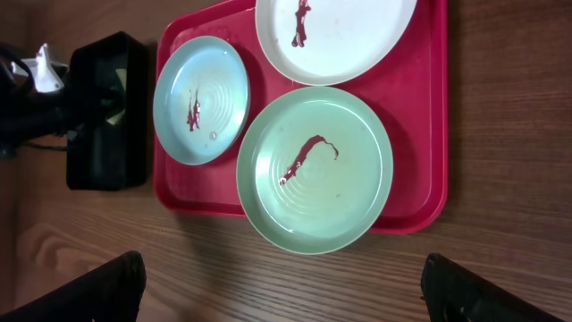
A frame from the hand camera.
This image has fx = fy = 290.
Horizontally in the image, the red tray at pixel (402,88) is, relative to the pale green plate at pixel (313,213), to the right.
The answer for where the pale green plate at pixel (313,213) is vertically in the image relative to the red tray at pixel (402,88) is down.
